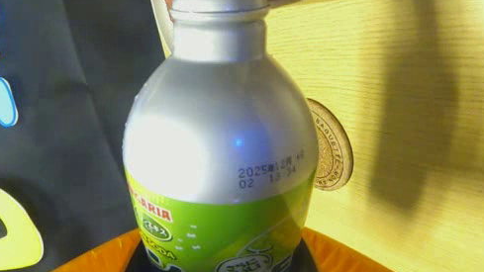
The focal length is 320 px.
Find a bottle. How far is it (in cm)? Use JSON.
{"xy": [219, 127], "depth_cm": 8.1}
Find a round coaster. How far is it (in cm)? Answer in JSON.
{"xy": [334, 171], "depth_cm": 26.6}
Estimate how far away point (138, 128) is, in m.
0.089
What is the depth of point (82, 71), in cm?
60.2
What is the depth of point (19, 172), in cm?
56.8
